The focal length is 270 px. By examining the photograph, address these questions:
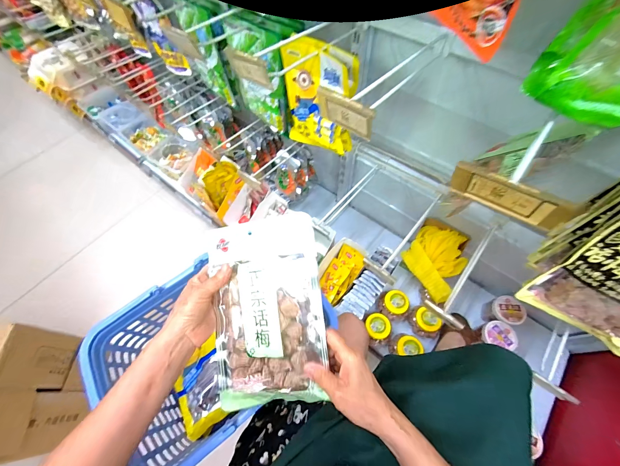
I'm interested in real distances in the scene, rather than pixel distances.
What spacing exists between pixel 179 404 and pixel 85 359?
0.216m

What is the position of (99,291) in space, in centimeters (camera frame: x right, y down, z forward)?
(-123.5, 34.5, 158.3)

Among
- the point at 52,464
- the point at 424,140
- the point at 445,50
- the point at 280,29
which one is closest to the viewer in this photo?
the point at 52,464

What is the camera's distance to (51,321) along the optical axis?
1362mm

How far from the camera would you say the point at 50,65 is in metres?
1.542

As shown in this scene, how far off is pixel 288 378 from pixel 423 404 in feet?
0.761

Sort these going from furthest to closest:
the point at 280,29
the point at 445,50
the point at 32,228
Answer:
the point at 32,228 → the point at 280,29 → the point at 445,50

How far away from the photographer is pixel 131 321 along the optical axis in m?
0.507

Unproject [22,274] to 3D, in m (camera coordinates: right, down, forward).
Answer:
(-1.548, 0.225, 1.456)

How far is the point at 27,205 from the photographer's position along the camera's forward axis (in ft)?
4.937

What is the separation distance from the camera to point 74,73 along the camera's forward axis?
1.506m

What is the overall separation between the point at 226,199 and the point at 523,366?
3.126 feet

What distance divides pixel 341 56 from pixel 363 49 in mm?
205

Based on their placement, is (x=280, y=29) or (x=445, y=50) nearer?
(x=445, y=50)

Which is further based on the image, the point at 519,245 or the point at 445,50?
the point at 519,245

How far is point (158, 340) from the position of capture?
1.101ft

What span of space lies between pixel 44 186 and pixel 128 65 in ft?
3.227

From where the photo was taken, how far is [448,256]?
854mm

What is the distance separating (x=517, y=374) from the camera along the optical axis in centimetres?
40.1

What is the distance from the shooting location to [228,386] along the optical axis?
0.387 meters

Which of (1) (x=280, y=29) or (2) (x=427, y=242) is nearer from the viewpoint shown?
(1) (x=280, y=29)

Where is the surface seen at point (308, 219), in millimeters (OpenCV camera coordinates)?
(-2, -19, 364)

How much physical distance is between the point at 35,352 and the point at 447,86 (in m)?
1.287
